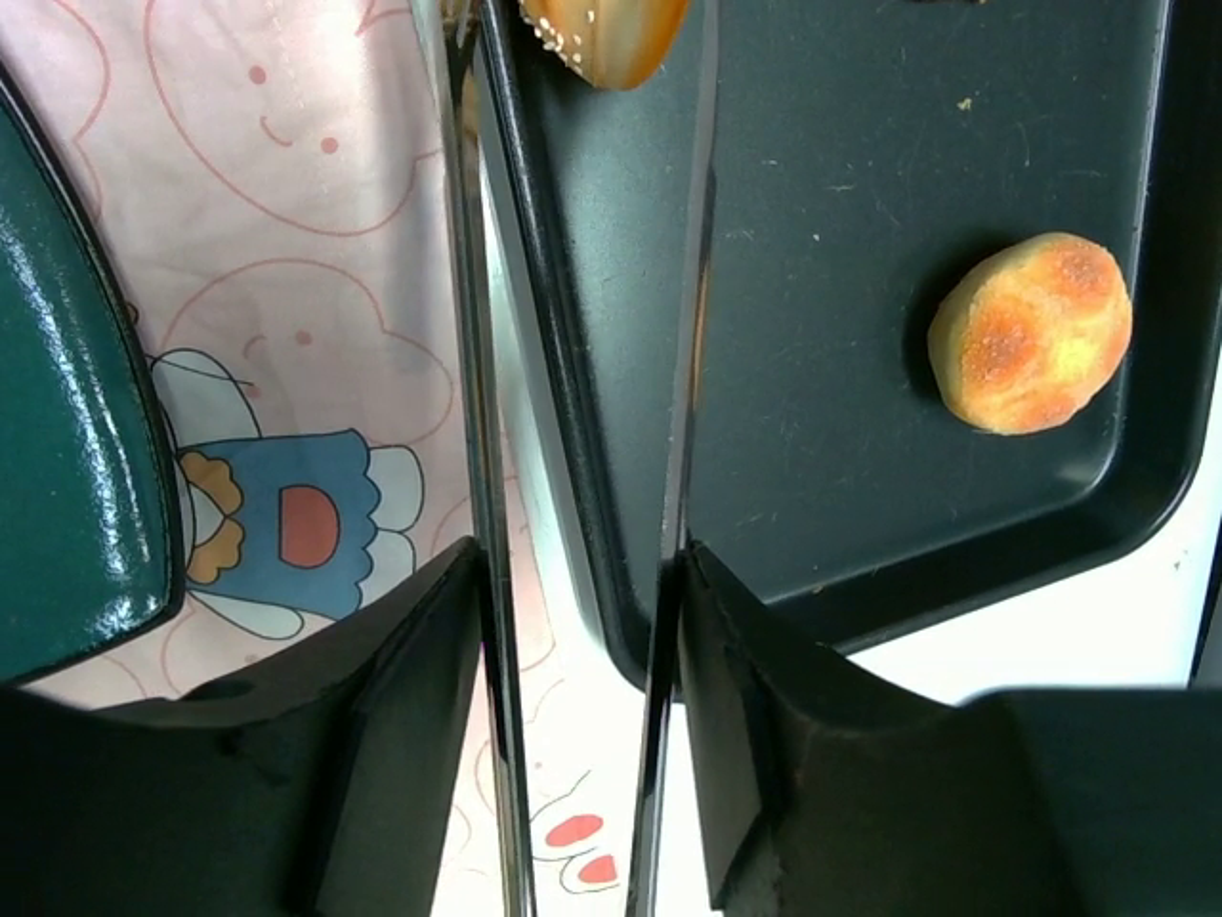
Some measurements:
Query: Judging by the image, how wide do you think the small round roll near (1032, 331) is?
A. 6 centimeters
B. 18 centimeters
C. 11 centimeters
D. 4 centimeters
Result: A.
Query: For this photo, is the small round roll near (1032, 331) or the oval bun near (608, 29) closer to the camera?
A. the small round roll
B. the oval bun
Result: B.
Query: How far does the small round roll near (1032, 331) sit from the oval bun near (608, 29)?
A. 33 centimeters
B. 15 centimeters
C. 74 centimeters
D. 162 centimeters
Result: B.
